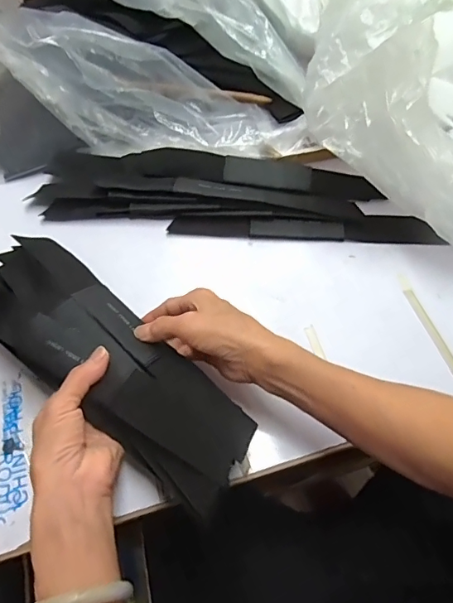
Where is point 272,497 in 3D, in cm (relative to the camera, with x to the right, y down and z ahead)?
(4.2, 18.1, 45.2)

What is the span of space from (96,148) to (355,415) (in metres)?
0.43

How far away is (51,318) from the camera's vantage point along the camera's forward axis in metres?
0.41

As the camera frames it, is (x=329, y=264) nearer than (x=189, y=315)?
No

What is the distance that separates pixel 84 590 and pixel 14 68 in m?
0.52

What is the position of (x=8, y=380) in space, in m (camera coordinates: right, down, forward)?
(-0.215, 0.077, 0.461)

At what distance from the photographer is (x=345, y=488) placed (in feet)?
1.48

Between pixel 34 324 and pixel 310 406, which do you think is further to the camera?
pixel 34 324

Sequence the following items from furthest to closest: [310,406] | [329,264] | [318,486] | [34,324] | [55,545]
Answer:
1. [329,264]
2. [318,486]
3. [34,324]
4. [310,406]
5. [55,545]

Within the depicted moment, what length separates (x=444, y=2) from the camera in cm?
39.9

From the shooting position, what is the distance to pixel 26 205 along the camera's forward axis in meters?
0.56

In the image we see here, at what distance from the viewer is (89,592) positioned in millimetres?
303

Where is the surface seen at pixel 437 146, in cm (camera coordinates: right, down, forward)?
(20.6, -15.3, 45.8)

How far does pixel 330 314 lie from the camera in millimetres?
521

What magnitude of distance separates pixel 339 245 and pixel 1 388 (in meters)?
0.38

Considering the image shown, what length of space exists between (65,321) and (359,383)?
0.817 ft

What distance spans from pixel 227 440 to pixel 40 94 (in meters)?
0.44

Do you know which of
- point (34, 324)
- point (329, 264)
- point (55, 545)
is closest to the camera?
point (55, 545)

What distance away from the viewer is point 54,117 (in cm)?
54.6

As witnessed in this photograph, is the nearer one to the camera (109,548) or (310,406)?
(109,548)

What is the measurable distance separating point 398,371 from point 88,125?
17.78 inches

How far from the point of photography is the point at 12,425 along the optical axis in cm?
44.2

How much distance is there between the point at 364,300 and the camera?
51.1 cm
